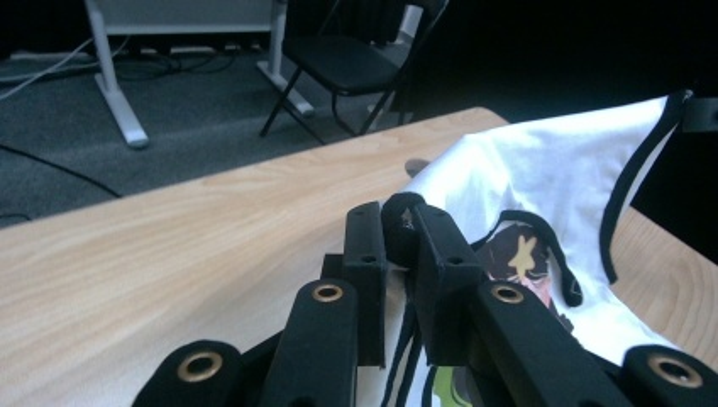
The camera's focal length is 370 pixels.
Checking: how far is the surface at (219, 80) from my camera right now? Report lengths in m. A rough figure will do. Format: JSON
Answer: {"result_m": 1.81}
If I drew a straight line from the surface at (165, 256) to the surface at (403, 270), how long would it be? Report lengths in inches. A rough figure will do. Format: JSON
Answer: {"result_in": 9}
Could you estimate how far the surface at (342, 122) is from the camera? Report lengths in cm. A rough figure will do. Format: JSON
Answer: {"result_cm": 174}
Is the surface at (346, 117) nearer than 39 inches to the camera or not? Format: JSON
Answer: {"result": false}
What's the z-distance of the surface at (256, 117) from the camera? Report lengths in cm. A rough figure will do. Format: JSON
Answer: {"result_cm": 166}
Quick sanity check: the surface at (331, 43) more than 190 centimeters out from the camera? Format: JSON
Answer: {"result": false}
